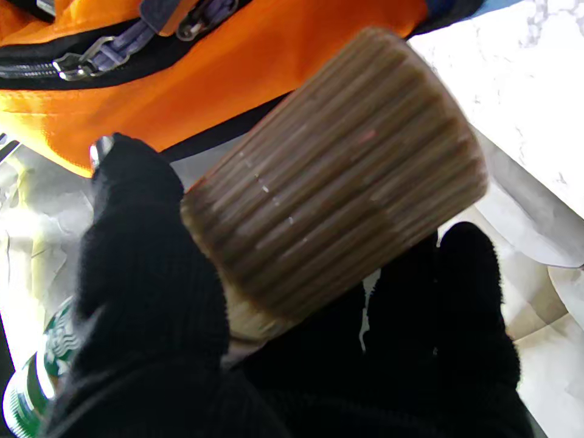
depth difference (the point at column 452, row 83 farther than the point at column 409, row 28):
10.4 inches
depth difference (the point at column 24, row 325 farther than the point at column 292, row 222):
31.6 inches
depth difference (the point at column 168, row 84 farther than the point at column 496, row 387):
2.3 inches
